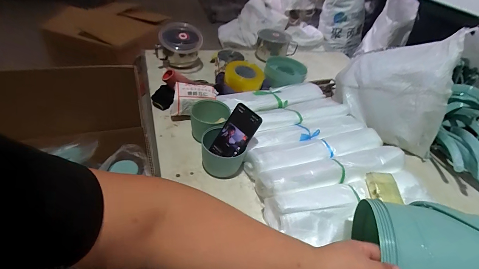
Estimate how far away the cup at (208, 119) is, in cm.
67.1
